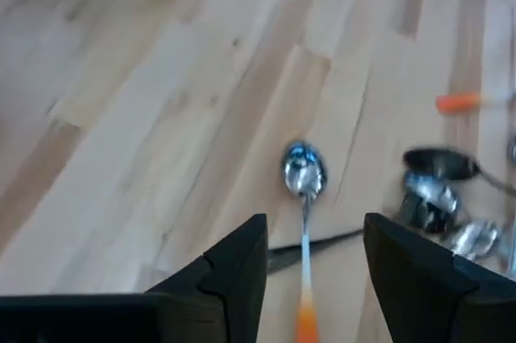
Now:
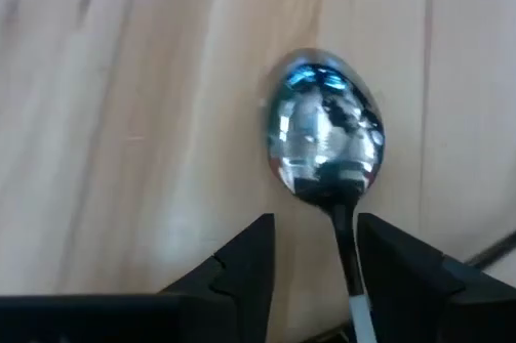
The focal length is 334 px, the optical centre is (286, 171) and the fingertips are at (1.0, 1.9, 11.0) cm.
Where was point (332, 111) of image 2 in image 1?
[306, 167]
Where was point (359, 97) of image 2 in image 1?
[320, 164]
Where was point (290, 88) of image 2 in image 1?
[292, 154]
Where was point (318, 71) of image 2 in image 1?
[304, 150]
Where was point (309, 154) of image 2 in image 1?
[295, 180]
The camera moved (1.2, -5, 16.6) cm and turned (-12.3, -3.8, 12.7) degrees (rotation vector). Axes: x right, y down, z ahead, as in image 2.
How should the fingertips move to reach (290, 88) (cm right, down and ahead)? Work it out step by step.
In image 1: (292, 154)
Lens distortion: small, but the parallax is too slight for a reliable depth
Estimated depth ≈ 11.0 cm
Right of the camera = (x − centre x) × depth / focal length = (290 − 286) × 11.0 / 334 = 0.1 cm
Down from the camera = (y − centre y) × depth / focal length = (88 − 171) × 11.0 / 334 = -2.7 cm
Offset = (right, down, depth) − fingertips = (0.1, -2.7, 11.0) − (1.0, 1.9, 11.0) = (-0.9, -4.6, 0.0) cm
Between the fingers? no
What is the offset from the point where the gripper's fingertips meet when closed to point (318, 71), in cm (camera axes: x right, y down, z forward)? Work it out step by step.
In image 1: (304, 150)
Lens distortion: small
With the camera's turn undone = (304, 150) rotated by (12.3, 3.8, -12.7) degrees = (314, 70)
Parallax in x = 314 − 318 = -4 px, too small to triangulate
Estimated depth ≈ 11.2 cm
Right of the camera = (x − centre x) × depth / focal length = (318 − 286) × 11.2 / 334 = 1.1 cm
Down from the camera = (y − centre y) × depth / focal length = (71 − 171) × 11.2 / 334 = -3.4 cm
Offset = (right, down, depth) − fingertips = (1.1, -3.4, 11.2) − (1.0, 1.9, 11.0) = (0.1, -5.3, 0.2) cm
Between the fingers? no
